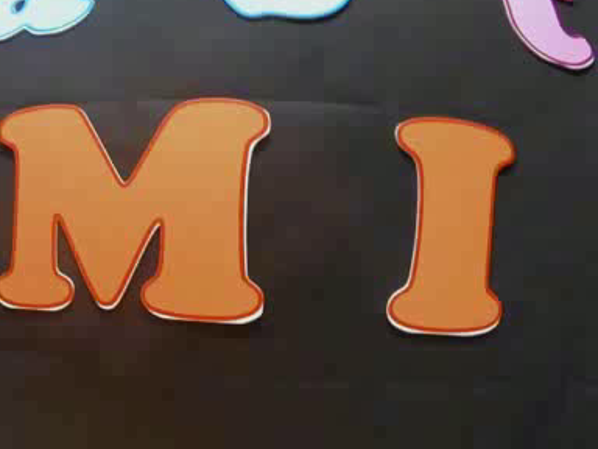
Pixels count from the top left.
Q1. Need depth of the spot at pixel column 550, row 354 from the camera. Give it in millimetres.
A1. approximately 597 mm

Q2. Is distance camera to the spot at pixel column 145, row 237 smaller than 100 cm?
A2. yes

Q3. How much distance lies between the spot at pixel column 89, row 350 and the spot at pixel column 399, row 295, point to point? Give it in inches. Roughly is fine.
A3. approximately 15 in

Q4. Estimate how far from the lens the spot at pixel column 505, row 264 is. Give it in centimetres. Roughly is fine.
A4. approximately 60 cm

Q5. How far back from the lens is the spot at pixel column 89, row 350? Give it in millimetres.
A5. approximately 559 mm

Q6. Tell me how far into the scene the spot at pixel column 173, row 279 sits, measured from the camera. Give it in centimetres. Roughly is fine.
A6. approximately 57 cm

